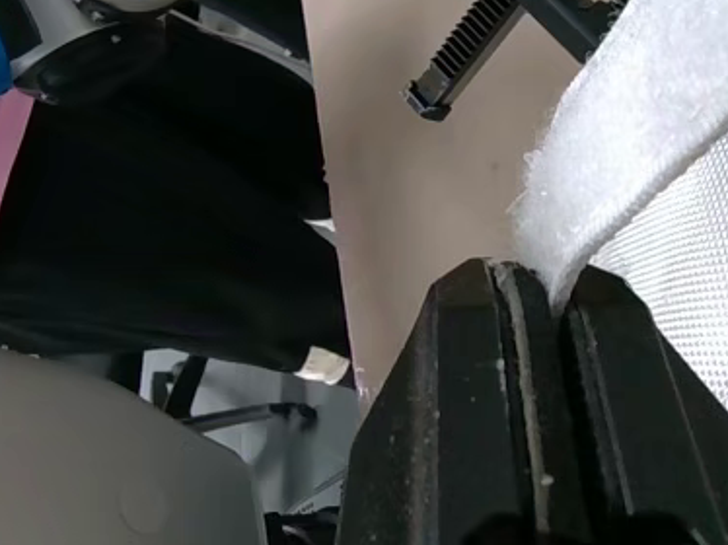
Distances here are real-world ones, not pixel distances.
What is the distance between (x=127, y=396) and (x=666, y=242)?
0.670 feet

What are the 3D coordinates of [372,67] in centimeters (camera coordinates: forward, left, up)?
(31.0, -0.3, 8.5)

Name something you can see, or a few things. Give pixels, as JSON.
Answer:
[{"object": "strap", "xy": [688, 26]}]

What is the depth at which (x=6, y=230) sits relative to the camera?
26.57 inches

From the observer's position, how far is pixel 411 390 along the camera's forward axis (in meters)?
0.07

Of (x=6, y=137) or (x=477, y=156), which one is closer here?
(x=477, y=156)

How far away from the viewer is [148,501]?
0.27 m

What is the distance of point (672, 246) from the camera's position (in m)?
0.17

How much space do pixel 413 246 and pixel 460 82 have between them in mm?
85

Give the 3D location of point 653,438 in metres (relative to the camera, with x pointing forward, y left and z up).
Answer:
(0.060, -0.023, -0.013)

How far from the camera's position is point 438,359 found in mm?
67

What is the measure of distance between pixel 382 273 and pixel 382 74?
8.4cm

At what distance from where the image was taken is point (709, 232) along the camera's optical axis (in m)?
0.16

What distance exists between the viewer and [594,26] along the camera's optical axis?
15.3 cm

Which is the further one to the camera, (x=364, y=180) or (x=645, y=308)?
(x=364, y=180)

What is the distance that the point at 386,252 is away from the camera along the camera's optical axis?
276 mm

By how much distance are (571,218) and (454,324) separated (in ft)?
0.05
